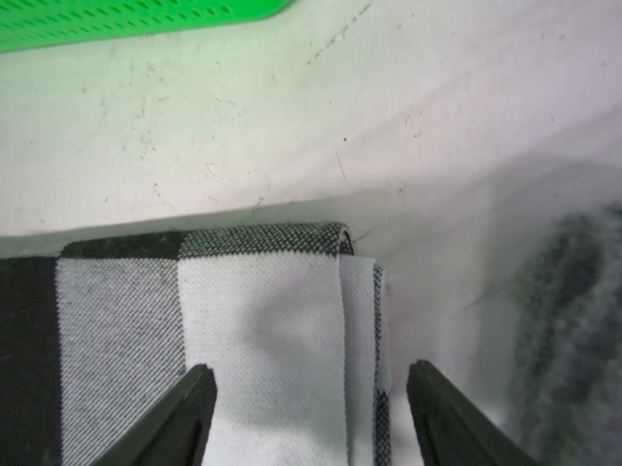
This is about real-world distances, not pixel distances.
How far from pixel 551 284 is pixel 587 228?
0.084 feet

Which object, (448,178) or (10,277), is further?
(10,277)

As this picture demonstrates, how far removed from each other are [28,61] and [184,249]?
0.580ft

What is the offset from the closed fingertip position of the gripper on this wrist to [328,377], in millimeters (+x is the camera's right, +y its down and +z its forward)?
(7, 6, 14)

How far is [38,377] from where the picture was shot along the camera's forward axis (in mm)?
140

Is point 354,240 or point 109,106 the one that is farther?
point 109,106

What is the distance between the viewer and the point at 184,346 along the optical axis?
12.5 centimetres

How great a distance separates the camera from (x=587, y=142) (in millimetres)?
109

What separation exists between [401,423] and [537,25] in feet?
0.581

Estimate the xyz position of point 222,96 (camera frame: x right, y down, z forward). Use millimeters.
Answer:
(-48, -70, 142)

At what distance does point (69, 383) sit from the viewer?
0.136 m

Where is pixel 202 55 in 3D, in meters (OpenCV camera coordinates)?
(-0.061, -0.093, 0.145)

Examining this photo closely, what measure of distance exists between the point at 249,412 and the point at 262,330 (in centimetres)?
3.5

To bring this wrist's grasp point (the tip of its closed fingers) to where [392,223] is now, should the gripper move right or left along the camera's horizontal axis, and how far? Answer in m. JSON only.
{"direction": "right", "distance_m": 0.039}

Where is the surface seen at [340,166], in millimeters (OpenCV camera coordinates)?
(14, -31, 129)

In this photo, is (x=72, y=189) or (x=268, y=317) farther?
(x=72, y=189)

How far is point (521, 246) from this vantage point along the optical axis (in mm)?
114

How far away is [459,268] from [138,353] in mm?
158

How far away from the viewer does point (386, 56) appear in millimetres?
125

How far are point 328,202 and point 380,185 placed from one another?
0.085ft

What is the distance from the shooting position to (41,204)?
0.166 metres

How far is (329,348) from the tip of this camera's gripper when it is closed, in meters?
0.016

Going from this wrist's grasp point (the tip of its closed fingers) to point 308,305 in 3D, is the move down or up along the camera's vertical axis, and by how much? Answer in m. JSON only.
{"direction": "up", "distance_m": 0.021}

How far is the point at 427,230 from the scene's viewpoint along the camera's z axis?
12.2 centimetres

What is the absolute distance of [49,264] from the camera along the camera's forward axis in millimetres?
139
